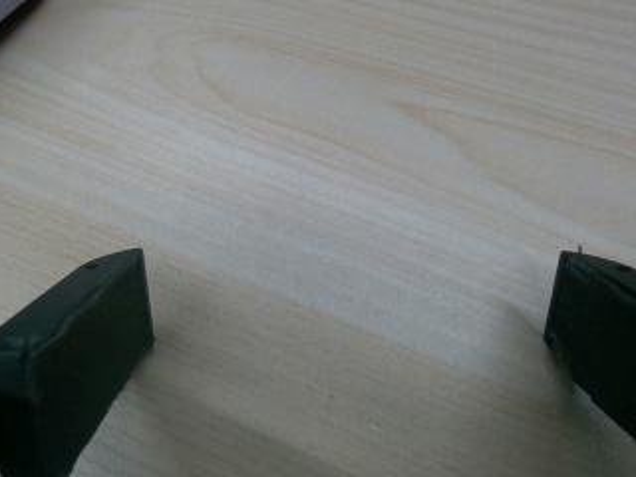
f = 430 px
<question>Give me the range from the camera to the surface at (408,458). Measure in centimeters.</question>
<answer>~8.8 cm</answer>
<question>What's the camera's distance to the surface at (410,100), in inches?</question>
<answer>~5.3 in</answer>
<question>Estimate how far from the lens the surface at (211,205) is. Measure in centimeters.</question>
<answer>~11.5 cm</answer>
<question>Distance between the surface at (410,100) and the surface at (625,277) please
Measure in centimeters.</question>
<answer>~8.3 cm</answer>
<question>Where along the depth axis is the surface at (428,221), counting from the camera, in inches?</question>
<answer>~4.5 in</answer>
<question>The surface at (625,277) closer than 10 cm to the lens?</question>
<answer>yep</answer>
